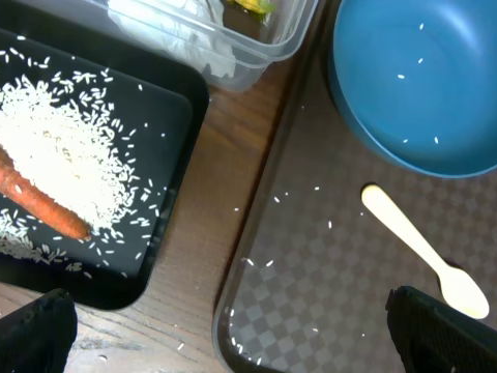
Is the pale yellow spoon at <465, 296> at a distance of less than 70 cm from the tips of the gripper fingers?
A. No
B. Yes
B. Yes
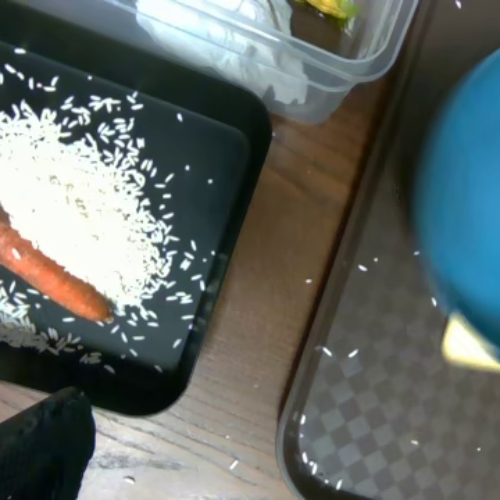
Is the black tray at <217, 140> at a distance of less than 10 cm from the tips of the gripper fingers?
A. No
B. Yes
A. No
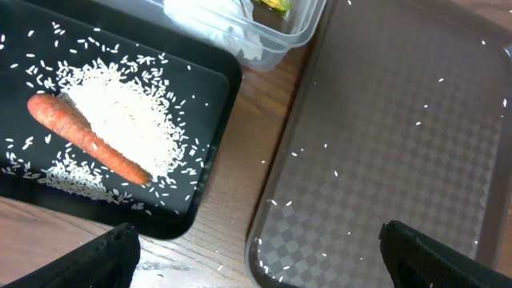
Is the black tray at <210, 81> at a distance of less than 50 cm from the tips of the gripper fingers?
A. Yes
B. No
A. Yes
